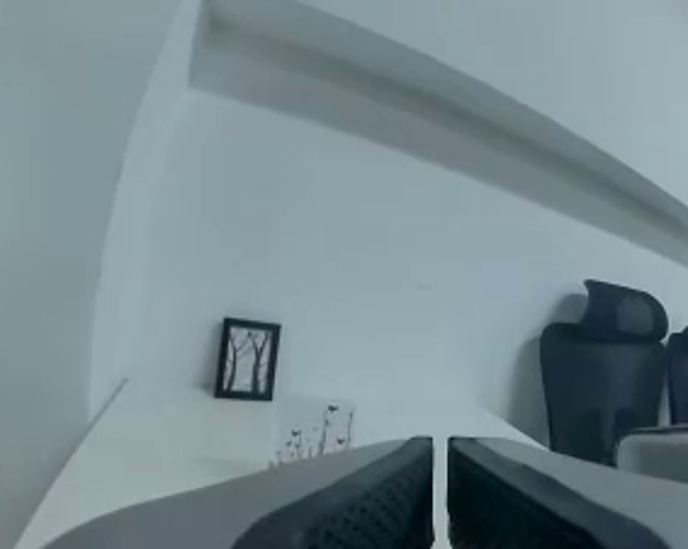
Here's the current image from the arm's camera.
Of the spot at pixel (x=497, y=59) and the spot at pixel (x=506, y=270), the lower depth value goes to the spot at pixel (x=497, y=59).
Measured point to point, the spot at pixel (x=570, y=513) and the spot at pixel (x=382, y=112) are 32.8 inches apart.
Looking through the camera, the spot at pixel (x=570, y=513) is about 2.2 inches away.
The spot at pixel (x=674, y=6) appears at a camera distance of 33.3 inches.
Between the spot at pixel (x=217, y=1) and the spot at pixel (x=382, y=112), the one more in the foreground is the spot at pixel (x=217, y=1).
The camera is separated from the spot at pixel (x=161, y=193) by 26.9 inches.
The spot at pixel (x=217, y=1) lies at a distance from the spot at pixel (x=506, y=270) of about 35.2 inches.
